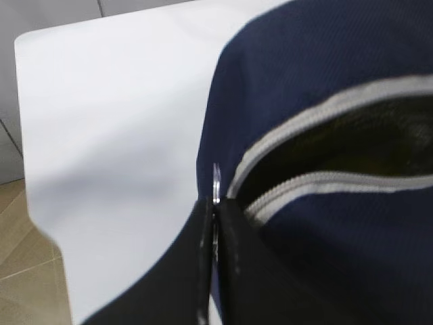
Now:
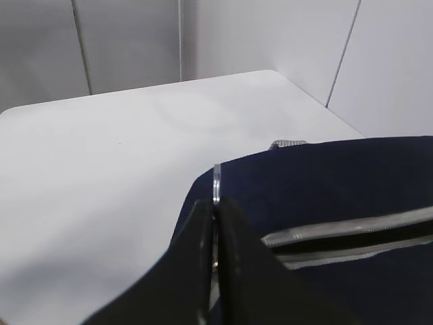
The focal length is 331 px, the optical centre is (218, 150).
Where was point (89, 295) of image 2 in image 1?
[129, 204]
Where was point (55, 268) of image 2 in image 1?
[91, 180]
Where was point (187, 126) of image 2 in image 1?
[216, 45]
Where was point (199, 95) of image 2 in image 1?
[226, 15]
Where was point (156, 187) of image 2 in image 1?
[188, 105]
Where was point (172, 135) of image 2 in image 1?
[200, 54]
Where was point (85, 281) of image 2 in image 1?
[123, 191]
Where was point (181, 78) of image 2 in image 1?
hidden
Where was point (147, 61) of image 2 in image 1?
out of view
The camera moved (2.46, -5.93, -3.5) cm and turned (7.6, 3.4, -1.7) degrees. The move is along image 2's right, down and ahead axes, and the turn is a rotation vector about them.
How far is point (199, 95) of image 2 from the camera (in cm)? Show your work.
Match in image 1: (226, 15)
Lens distortion: small
Without the rotation = (226, 15) rotated by (-7.6, -3.4, 1.7) degrees = (210, 64)
Disparity in y = 64 - 95 = -31 px
Pixels from centre = 64 - 150 = -86 px
Depth = (focal length * move down - pixels from centre * move ahead) / disparity = (331 * (-5.93) - (-86) * (-3.5)) / (-31) = (-1962.83 - 301) / (-31) = -2263.83 / (-31) = 73.0 cm
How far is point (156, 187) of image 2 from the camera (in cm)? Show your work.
Match in image 1: (188, 105)
Lens distortion: small
Without the rotation = (188, 105) rotated by (-7.6, -3.4, 1.7) degrees = (169, 148)
Disparity in y = 148 - 187 = -39 px
Pixels from centre = 148 - 150 = -2 px
Depth = (focal length * move down - pixels from centre * move ahead) / disparity = (331 * (-5.93) - (-2) * (-3.5)) / (-39) = (-1962.83 - 7) / (-39) = -1969.83 / (-39) = 50.5 cm
